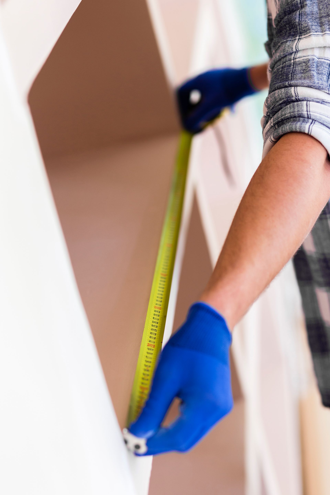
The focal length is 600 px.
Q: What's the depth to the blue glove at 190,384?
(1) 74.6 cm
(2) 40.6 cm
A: (1) 74.6 cm
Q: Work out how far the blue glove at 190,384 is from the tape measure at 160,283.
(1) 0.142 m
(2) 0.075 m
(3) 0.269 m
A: (3) 0.269 m
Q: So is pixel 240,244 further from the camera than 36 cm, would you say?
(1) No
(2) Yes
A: (2) Yes
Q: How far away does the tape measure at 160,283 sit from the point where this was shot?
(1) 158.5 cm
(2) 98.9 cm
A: (2) 98.9 cm
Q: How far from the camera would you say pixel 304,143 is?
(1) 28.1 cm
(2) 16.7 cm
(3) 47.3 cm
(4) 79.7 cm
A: (4) 79.7 cm
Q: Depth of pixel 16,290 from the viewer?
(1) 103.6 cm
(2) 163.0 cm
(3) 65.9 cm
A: (3) 65.9 cm
